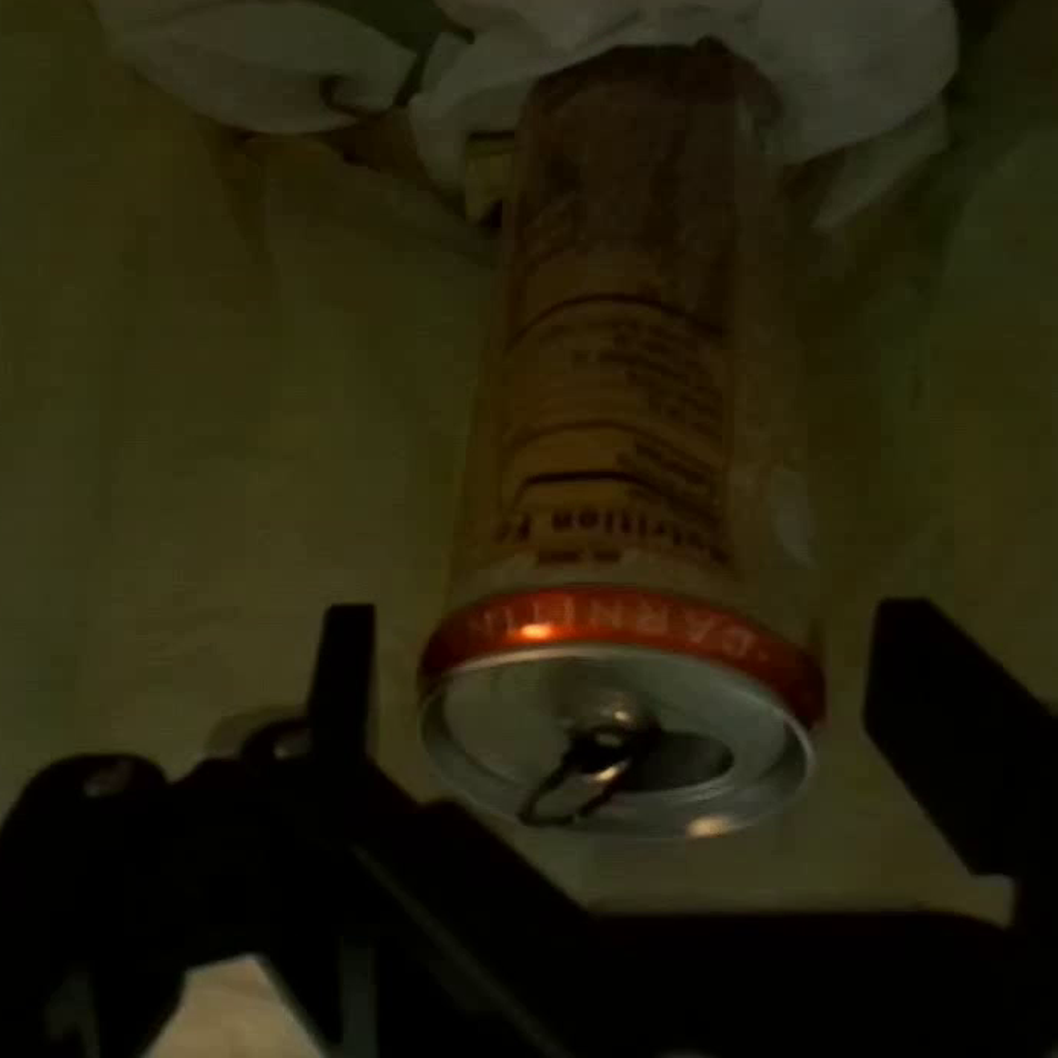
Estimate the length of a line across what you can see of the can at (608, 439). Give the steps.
Actual size ≈ 4.7 cm
Edges: (470, 439), (802, 439)
Size in the image = 802 - 470 = 332 px
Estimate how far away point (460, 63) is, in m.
0.225
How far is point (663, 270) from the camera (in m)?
0.170
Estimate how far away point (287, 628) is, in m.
0.190
